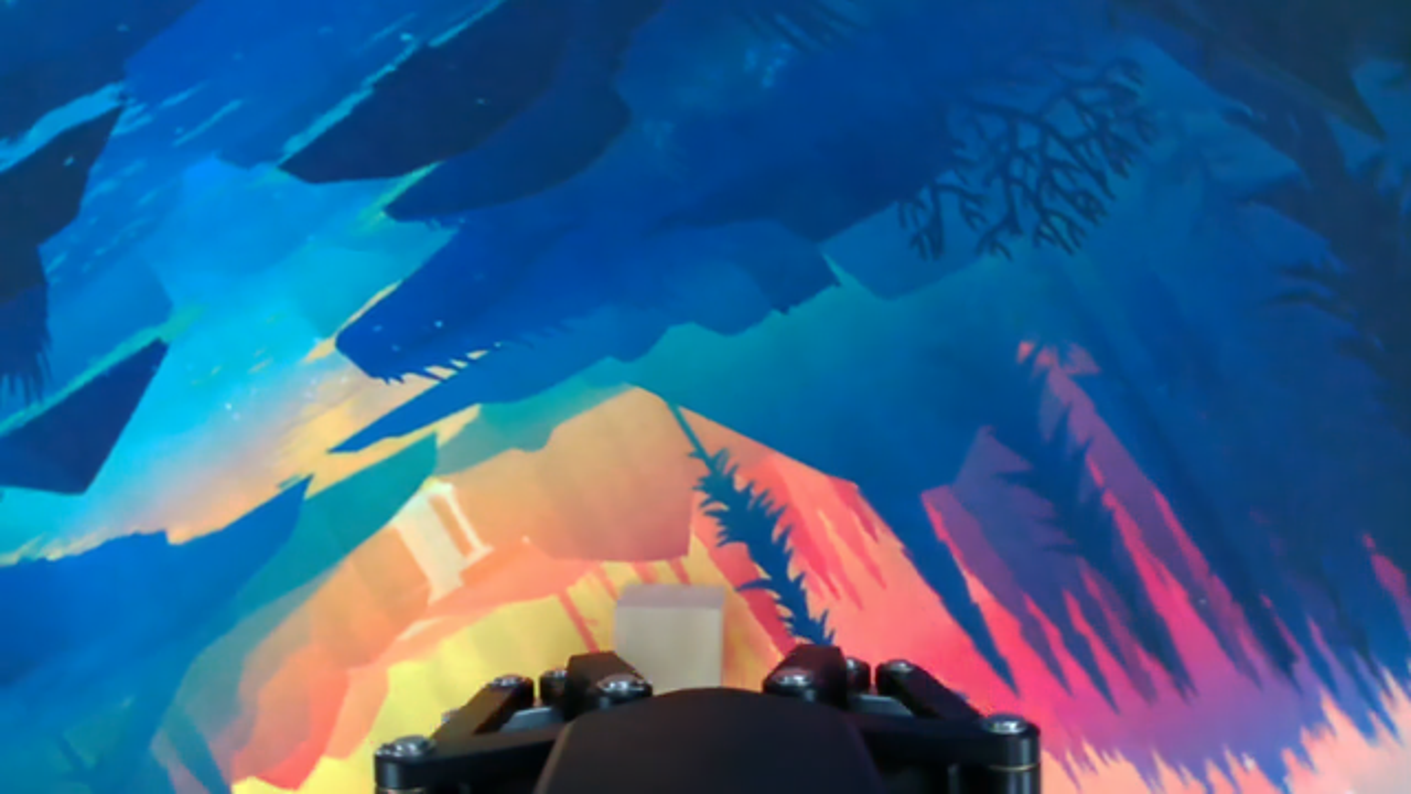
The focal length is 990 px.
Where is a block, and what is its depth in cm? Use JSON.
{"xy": [669, 625], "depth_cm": 26.7}
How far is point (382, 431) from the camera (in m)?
0.297
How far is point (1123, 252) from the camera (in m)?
0.288
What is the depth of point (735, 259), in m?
0.291
